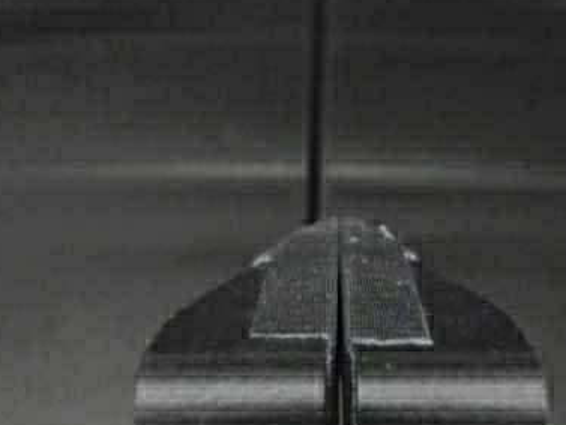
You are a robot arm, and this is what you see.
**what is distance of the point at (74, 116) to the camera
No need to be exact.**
The point at (74, 116) sits about 63 cm away.

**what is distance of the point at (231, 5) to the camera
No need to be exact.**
The point at (231, 5) sits about 61 cm away.

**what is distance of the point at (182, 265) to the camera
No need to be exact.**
The point at (182, 265) sits about 69 cm away.

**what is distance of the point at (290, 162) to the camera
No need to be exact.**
The point at (290, 162) sits about 66 cm away.

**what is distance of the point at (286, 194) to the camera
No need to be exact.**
The point at (286, 194) sits about 67 cm away.

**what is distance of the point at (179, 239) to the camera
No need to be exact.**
The point at (179, 239) sits about 68 cm away.

